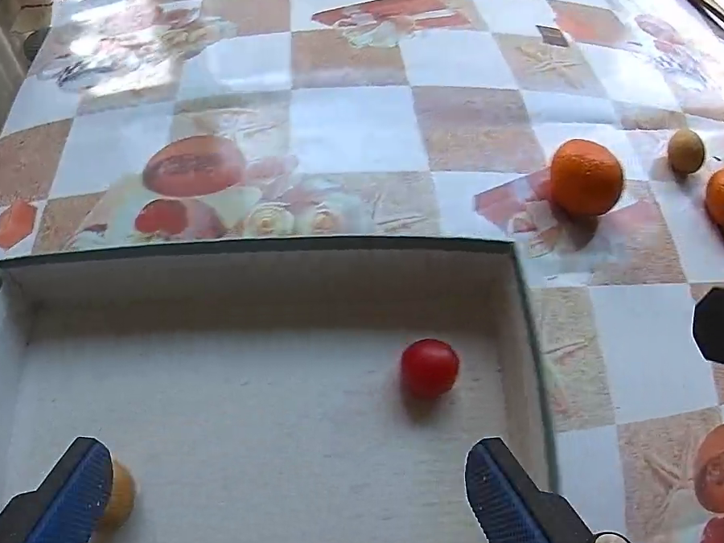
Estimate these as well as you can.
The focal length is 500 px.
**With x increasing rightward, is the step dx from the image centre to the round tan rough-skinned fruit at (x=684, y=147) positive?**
yes

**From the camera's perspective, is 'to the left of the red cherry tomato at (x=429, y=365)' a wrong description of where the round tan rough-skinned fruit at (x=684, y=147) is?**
yes

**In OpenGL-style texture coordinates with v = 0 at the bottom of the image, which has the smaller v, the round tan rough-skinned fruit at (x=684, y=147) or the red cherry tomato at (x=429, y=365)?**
the red cherry tomato

